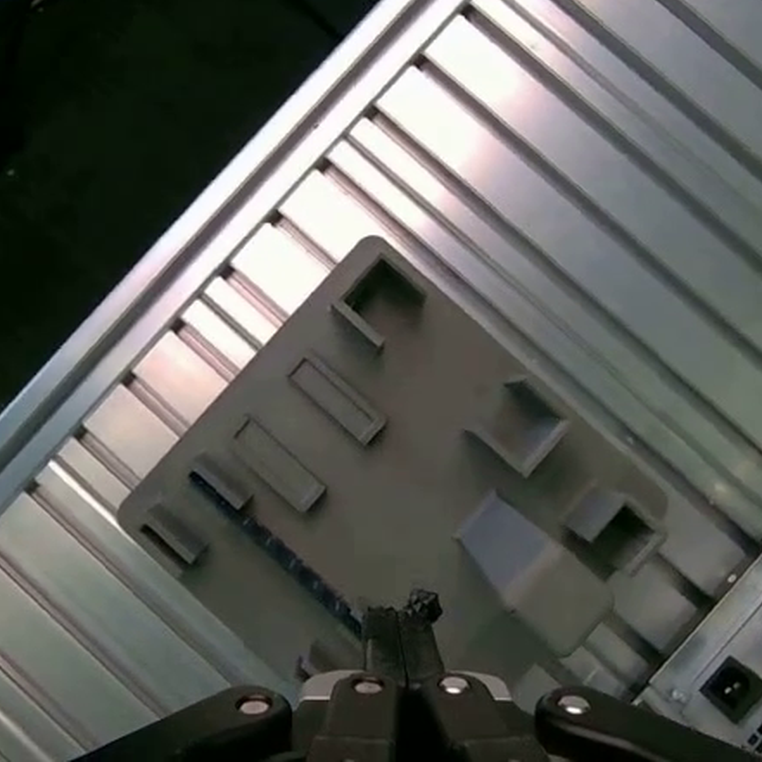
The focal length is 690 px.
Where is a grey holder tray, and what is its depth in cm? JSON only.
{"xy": [382, 458], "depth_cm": 36.2}
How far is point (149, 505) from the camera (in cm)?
36.2
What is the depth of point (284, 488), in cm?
35.2
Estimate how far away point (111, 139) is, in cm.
117.9
